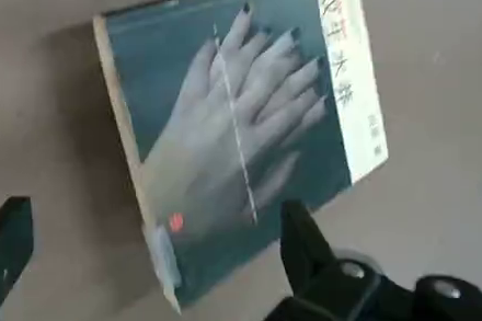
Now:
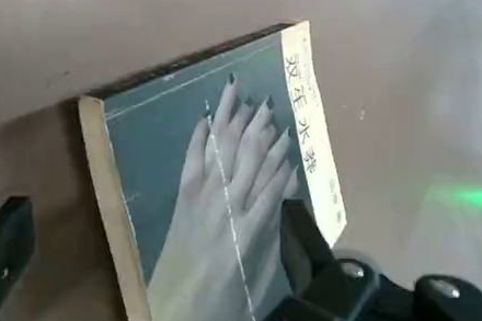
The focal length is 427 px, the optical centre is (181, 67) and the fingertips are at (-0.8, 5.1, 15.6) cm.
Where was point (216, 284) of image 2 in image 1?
[214, 180]
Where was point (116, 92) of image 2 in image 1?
[119, 12]
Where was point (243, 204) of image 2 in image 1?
[252, 118]
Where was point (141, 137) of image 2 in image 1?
[142, 49]
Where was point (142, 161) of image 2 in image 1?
[142, 68]
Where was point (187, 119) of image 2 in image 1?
[192, 39]
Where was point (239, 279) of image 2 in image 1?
[241, 181]
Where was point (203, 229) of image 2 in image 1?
[202, 132]
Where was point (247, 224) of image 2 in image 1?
[254, 136]
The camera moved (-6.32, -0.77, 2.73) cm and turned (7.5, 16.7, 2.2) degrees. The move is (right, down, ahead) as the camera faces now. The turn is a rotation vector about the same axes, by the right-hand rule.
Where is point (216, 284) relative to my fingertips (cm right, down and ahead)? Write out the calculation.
Same point in image 1: (214, 180)
Lens distortion: small
Corrected for the turn = (214, 180) rotated by (-7.5, -16.7, -2.2) degrees = (92, 247)
Disparity in x = 92 - 216 = -124 px
Pixels from centre = 92 - 181 = -89 px
Depth = (focal length · move right - pixels from centre · move ahead) / disparity = (427 · (-6.32) - (-89) · 2.73) / (-124) = (-2698.64 - (-242.97)) / (-124) = -2455.67 / (-124) = 19.8 cm
Right of the camera = (x - centre x) · depth / focal length = (216 - 181) · 19.8 / 427 = 1.6 cm
Down from the camera = (y - centre y) · depth / focal length = (284 - 67) · 19.8 / 427 = 10.1 cm
From the fingertips = (right, down, depth) - fingertips = (1.6, 10.1, 19.8) - (-0.8, 5.1, 15.6) = (2.4, 5.0, 4.2) cm
Between the fingers? no
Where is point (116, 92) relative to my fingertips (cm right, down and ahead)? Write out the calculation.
Same point in image 1: (119, 12)
Lens distortion: small
Corrected for the turn = (119, 12) rotated by (-7.5, -16.7, -2.2) degrees = (-18, 71)
Disparity in x = -18 - 116 = -134 px
Pixels from centre = -18 - 181 = -199 px
Depth = (focal length · move right - pixels from centre · move ahead) / disparity = (427 · (-6.32) - (-199) · 2.73) / (-134) = (-2698.64 - (-543.27)) / (-134) = -2155.37 / (-134) = 16.1 cm
Right of the camera = (x - centre x) · depth / focal length = (116 - 181) · 16.1 / 427 = -2.5 cm
Down from the camera = (y - centre y) · depth / focal length = (92 - 67) · 16.1 / 427 = 0.9 cm
From the fingertips = (right, down, depth) - fingertips = (-2.5, 0.9, 16.1) - (-0.8, 5.1, 15.6) = (-1.7, -4.2, 0.5) cm
Between the fingers? no
